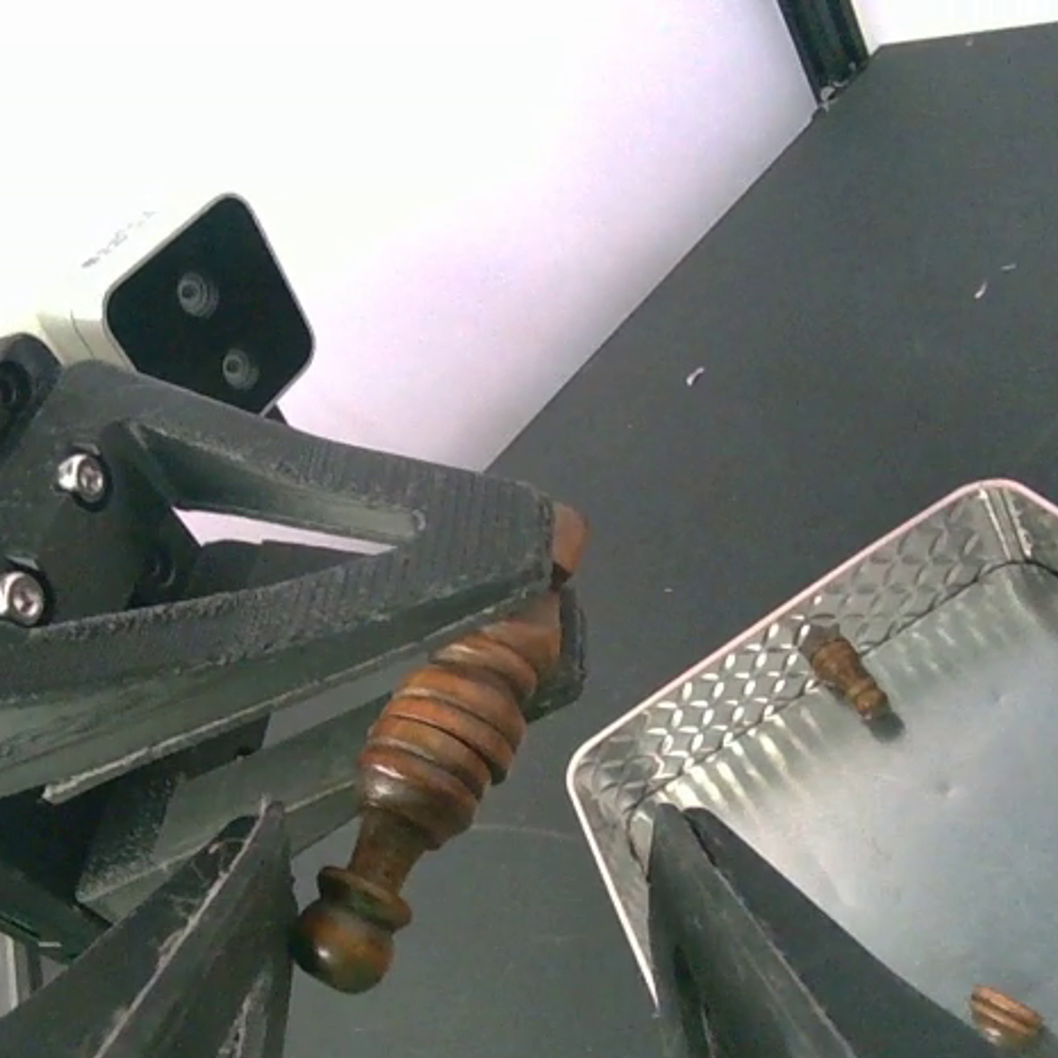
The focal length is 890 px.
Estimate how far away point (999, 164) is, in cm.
43.7
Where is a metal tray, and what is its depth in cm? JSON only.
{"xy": [993, 840], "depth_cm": 25.6}
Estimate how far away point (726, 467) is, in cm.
41.9
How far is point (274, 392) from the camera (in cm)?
19.3
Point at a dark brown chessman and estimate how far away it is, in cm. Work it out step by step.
Position in the image: (447, 733)
Edges: (306, 971), (580, 517)
Span in the image = sqrt((580 - 306)^2 + (971 - 517)^2) = 530 px
True span ≈ 6.0 cm
Distance = focal length * true span / span in the image = 890 * 6.0 / 530 = 10.1 cm
